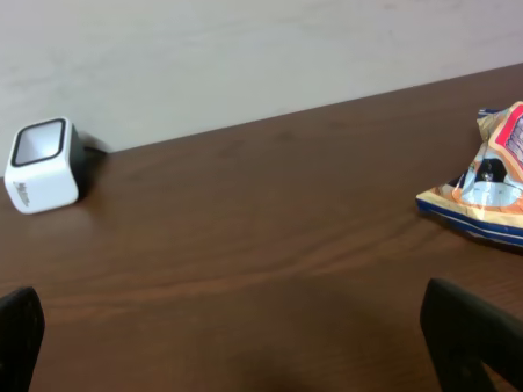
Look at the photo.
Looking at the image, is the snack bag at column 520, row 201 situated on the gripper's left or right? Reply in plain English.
The snack bag at column 520, row 201 is positioned to the gripper's right.
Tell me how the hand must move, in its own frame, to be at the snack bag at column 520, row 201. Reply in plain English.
The fingertips will meet the snack bag at column 520, row 201 after a gripper-frame move of 214 mm to the right, 54 mm down and 171 mm forward.
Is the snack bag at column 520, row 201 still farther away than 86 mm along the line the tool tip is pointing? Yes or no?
Yes.
